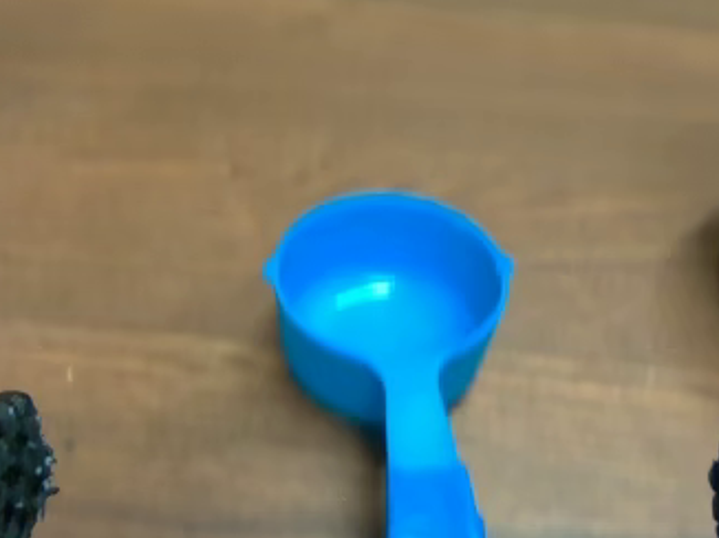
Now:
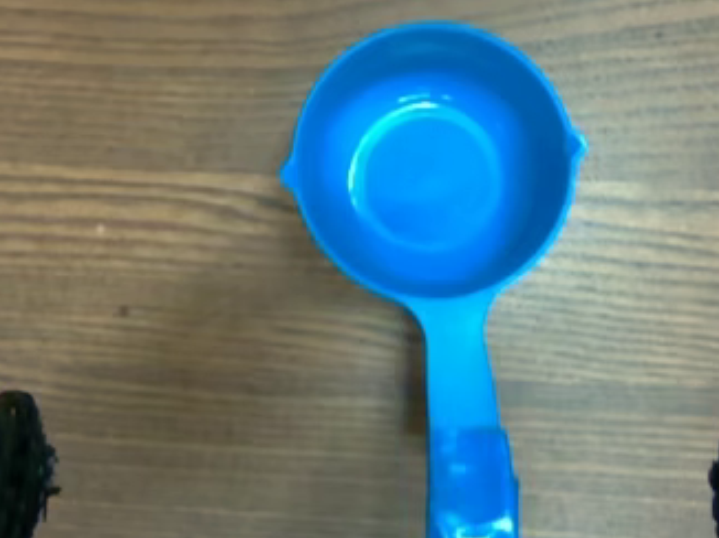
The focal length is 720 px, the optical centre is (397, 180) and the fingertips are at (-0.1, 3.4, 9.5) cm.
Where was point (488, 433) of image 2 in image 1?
[450, 472]
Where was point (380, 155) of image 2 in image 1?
[342, 301]
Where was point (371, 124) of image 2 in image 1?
[335, 282]
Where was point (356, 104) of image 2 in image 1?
[324, 258]
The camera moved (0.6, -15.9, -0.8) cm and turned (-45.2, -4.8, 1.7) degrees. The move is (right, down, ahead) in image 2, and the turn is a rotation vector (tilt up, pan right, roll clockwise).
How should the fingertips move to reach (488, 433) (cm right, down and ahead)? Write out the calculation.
In image 1: (450, 472)
Lens distortion: small
Corrected for the turn = (450, 472) rotated by (45.2, 4.8, -1.7) degrees = (515, -131)
Shift in y = -131 - 433 = -564 px
Pixels from centre = -131 - 180 = -311 px
Depth = (focal length * move down - pixels from centre * move ahead) / shift = (720 * (-15.9) - (-311) * (-0.8)) / (-564) = (-11448 - 248.8) / (-564) = -11696.8 / (-564) = 20.7 cm
Right of the camera = (x - centre x) * depth / focal length = (488 - 397) * 20.7 / 720 = 2.6 cm
Down from the camera = (y - centre y) * depth / focal length = (433 - 180) * 20.7 / 720 = 7.3 cm
Offset = (right, down, depth) - fingertips = (2.6, 7.3, 20.7) - (-0.1, 3.4, 9.5) = (2.7, 3.9, 11.2) cm
Between the fingers? no
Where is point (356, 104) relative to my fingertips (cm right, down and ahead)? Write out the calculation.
In image 1: (324, 258)
Lens distortion: small
Corrected for the turn = (324, 258) rotated by (45.2, 4.8, -1.7) degrees = (369, -400)
Shift in y = -400 - 104 = -504 px
Pixels from centre = -400 - 180 = -580 px
Depth = (focal length * move down - pixels from centre * move ahead) / shift = (720 * (-15.9) - (-580) * (-0.8)) / (-504) = (-11448 - 464) / (-504) = -11912 / (-504) = 23.6 cm
Right of the camera = (x - centre x) * depth / focal length = (356 - 397) * 23.6 / 720 = -1.3 cm
Down from the camera = (y - centre y) * depth / focal length = (104 - 180) * 23.6 / 720 = -2.5 cm
Offset = (right, down, depth) - fingertips = (-1.3, -2.5, 23.6) - (-0.1, 3.4, 9.5) = (-1.2, -5.9, 14.1) cm
Between the fingers? no
